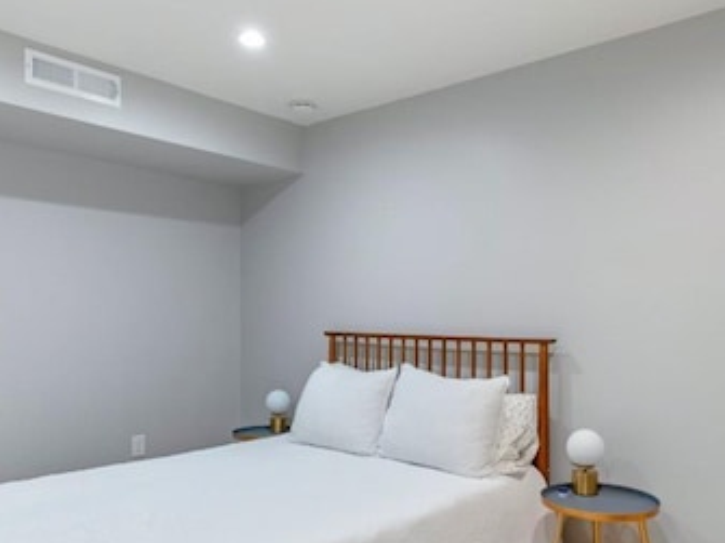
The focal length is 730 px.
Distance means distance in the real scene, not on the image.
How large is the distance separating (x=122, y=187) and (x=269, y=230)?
0.93 metres

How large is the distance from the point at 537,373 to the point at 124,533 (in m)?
1.91

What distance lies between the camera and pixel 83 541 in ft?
7.27

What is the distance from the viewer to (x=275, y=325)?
4729 mm

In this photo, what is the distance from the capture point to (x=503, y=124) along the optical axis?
3551mm

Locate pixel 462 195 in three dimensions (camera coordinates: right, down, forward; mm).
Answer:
(510, -379, 3700)

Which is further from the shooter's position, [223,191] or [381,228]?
[223,191]

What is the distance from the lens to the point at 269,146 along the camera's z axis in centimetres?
437

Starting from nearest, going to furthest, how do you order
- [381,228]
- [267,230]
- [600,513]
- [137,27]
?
1. [600,513]
2. [137,27]
3. [381,228]
4. [267,230]

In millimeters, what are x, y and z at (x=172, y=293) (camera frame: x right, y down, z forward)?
(-1173, 143, 4612)

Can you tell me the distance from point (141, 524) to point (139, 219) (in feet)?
8.01

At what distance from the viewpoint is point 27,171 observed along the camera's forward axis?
3988 mm

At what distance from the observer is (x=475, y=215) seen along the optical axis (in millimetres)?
3640

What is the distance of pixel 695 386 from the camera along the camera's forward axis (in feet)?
9.37

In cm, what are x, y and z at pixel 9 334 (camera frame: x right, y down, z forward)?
(-182, 33, 389)

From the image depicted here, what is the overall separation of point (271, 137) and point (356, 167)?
0.55 m

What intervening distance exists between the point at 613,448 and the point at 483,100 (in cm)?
179

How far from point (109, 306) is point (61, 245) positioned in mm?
425

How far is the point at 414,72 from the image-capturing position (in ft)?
11.9

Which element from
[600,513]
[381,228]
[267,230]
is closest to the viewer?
[600,513]

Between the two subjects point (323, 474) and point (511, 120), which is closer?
point (323, 474)

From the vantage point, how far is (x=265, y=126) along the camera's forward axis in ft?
14.3

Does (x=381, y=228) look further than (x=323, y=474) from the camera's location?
Yes
